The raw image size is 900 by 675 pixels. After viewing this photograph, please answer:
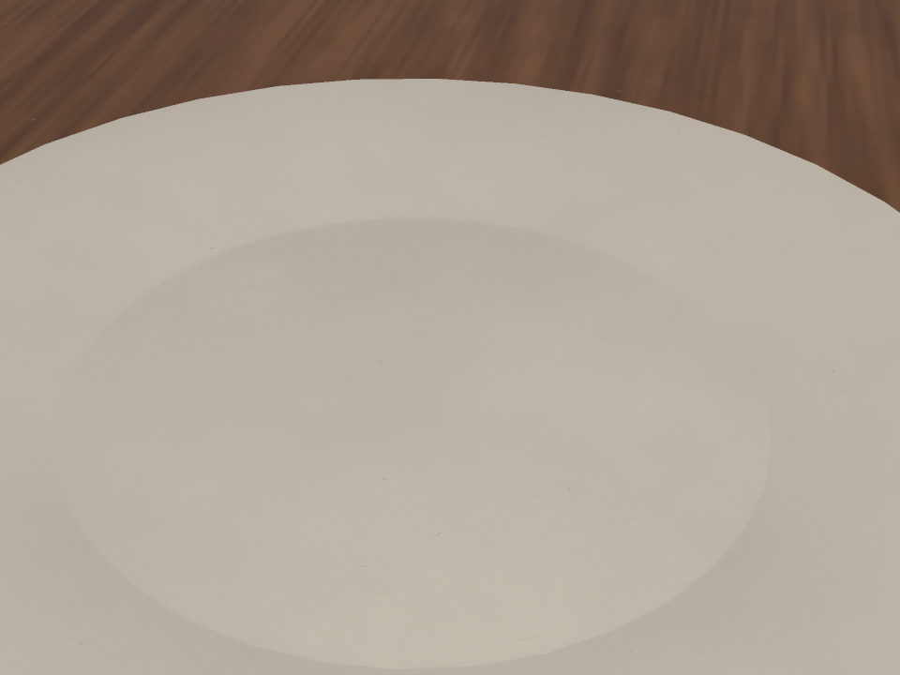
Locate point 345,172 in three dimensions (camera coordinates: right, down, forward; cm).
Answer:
(-2.5, -3.9, 31.4)

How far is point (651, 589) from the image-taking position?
0.213 m

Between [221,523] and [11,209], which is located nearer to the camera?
[221,523]

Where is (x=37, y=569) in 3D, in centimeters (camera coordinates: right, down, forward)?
(-6.5, 3.6, 20.9)

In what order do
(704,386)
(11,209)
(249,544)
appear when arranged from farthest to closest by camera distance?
(11,209), (704,386), (249,544)

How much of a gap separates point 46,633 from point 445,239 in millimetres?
136

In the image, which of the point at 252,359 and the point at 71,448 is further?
the point at 252,359

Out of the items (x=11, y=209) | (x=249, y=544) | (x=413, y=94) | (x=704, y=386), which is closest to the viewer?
(x=249, y=544)

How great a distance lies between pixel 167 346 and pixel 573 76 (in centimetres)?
16.7

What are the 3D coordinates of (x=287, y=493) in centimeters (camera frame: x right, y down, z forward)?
(-2.8, 2.7, 23.0)

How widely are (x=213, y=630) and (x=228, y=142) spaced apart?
0.478 ft

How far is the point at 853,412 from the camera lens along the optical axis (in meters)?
0.243

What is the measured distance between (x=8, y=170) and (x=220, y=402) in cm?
8.8

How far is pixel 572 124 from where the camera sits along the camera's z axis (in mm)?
326

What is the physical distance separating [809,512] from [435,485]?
64 mm

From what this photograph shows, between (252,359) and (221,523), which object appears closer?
(221,523)

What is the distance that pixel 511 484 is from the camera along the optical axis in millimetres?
233

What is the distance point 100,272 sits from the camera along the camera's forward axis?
0.919ft

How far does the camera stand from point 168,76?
1.237 ft

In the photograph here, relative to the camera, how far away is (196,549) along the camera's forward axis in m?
0.219

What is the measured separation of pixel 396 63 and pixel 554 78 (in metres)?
0.046

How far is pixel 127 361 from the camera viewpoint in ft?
0.854

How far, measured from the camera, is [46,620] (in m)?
0.198
